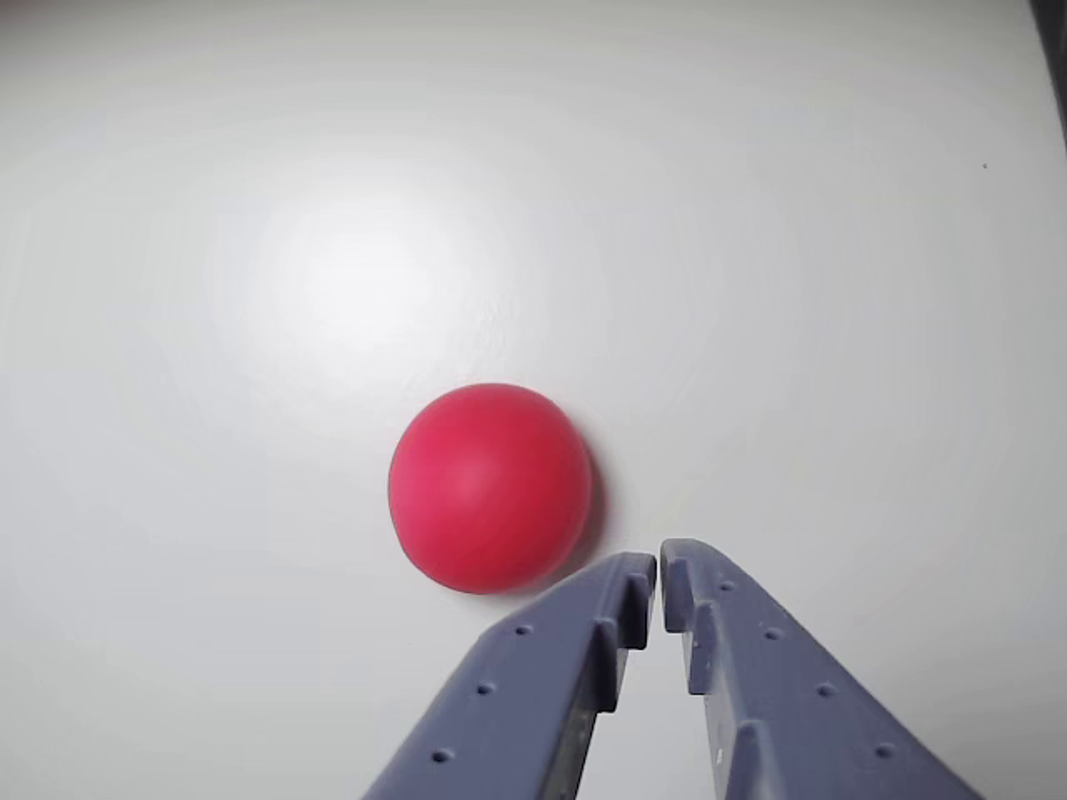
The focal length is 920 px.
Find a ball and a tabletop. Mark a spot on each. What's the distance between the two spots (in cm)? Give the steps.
Ball: pixel (492, 489), depth: about 23.3 cm
Tabletop: pixel (802, 250), depth: about 30.5 cm
Offset across the image: about 12.2 cm
Depth offset = 30.5 - 23.3 = 7.2 cm
Total distance = sqrt(offset across the image^2 + depth offset^2) = sqrt(12.2^2 + 7.2^2) = 14.2 cm
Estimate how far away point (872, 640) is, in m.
0.29
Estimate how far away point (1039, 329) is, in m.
0.30
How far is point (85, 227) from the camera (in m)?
0.30
